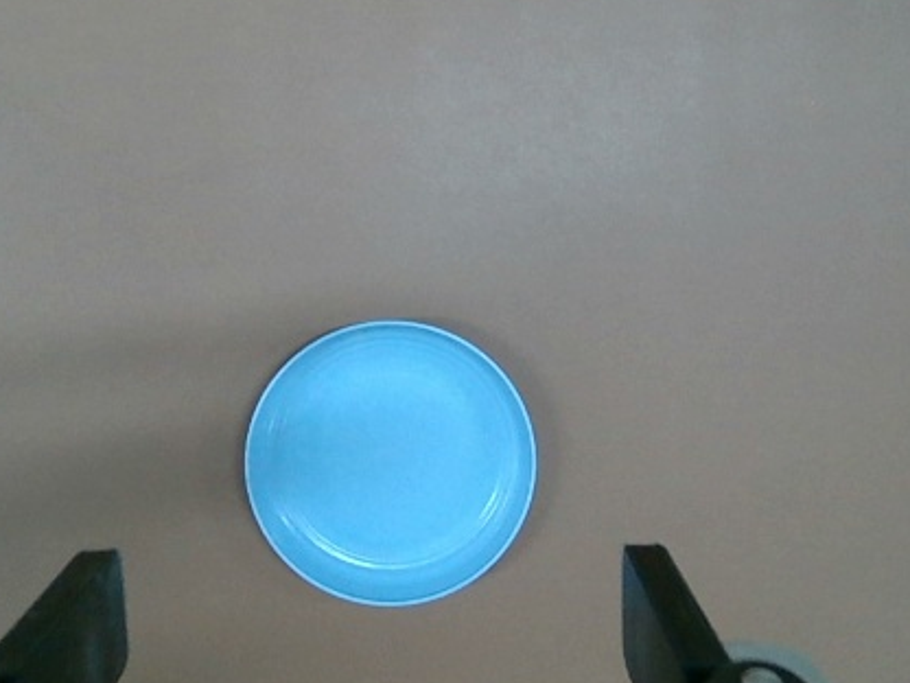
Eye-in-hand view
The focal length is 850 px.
The real width of the blue plate at pixel (390, 462) is roughly 0.20 m.
The camera is separated from the blue plate at pixel (390, 462) by 0.59 m.
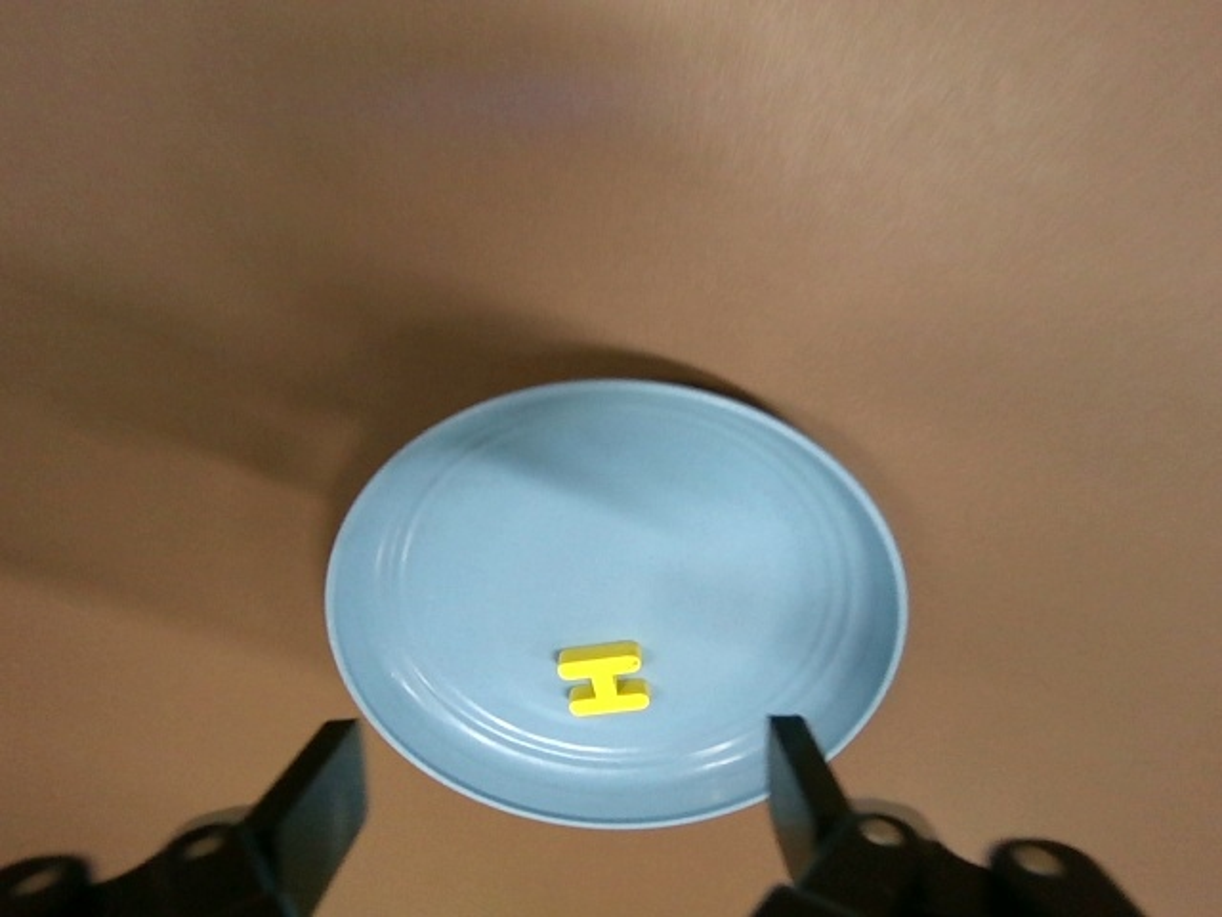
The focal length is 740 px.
The real width of the round blue plate at pixel (764, 528) is roughly 0.19 m.
The camera is separated from the round blue plate at pixel (764, 528) by 0.25 m.
